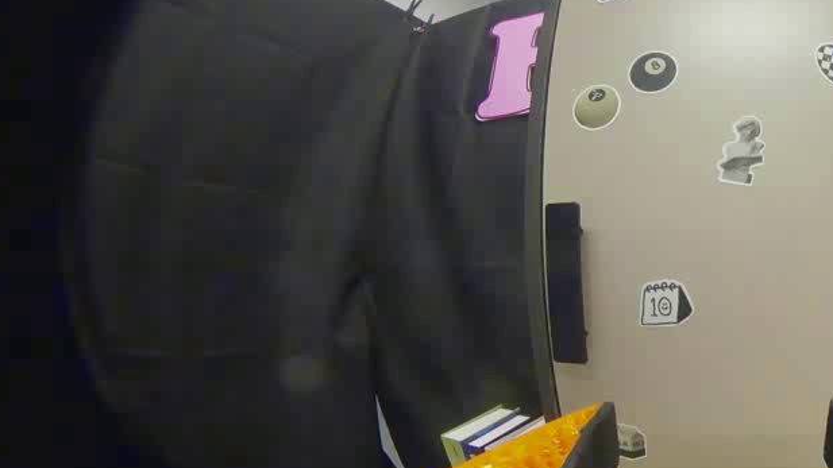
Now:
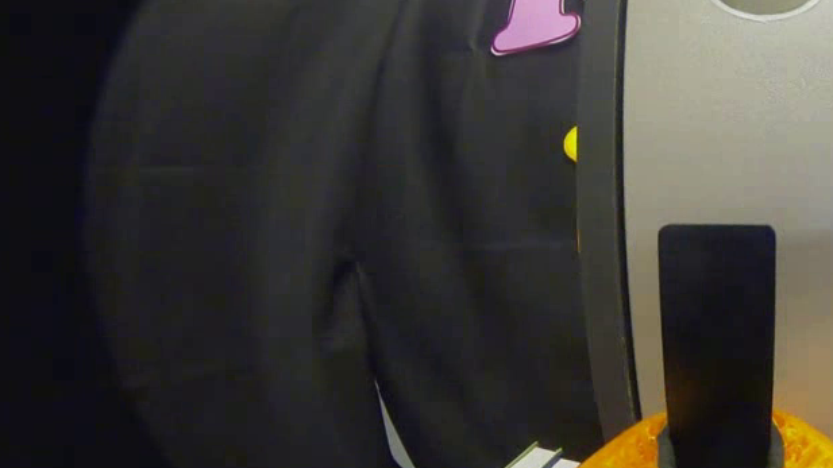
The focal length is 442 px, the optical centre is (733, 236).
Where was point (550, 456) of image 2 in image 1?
[508, 413]
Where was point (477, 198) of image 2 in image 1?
[464, 229]
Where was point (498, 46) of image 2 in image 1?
[481, 113]
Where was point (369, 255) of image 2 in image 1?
[372, 273]
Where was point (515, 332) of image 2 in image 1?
[489, 332]
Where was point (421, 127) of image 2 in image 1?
[421, 172]
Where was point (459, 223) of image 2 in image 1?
[449, 247]
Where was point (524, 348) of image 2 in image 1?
[496, 344]
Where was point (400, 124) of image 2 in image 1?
[403, 169]
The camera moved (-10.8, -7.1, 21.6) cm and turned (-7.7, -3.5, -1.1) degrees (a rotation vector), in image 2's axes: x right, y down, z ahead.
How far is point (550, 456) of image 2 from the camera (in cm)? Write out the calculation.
In image 1: (508, 413)
Lens distortion: too large to triangulate
Estimated depth ≈ 45.7 cm
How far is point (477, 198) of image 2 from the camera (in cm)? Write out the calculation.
In image 1: (464, 229)
Lens distortion: too large to triangulate
Estimated depth ≈ 64.6 cm
